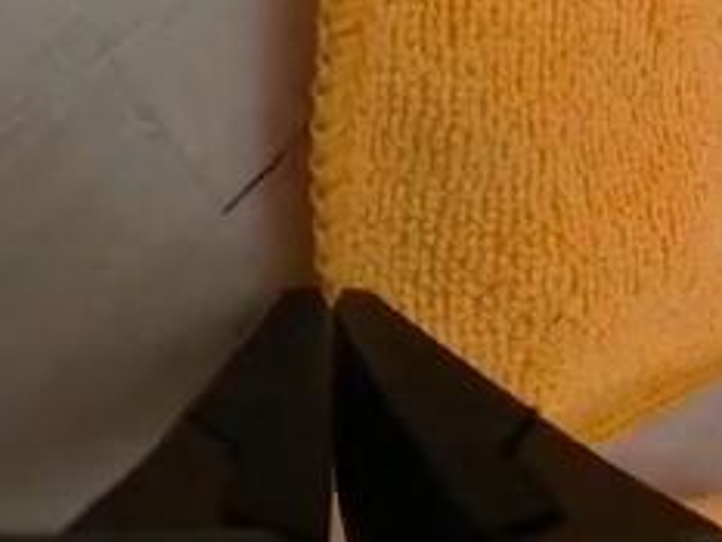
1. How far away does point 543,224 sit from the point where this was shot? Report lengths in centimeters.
13.3 centimeters
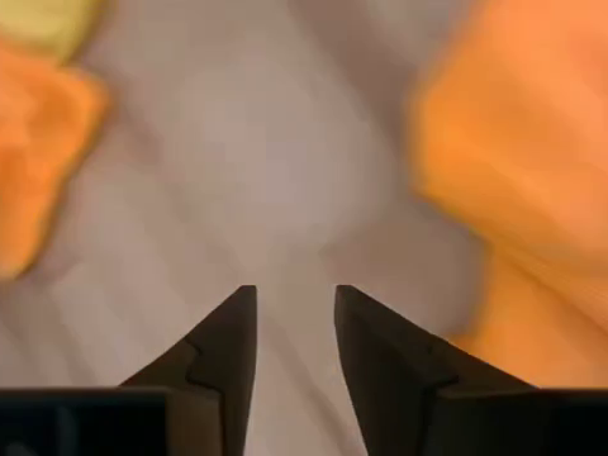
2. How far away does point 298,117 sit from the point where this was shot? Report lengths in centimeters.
23.5 centimeters
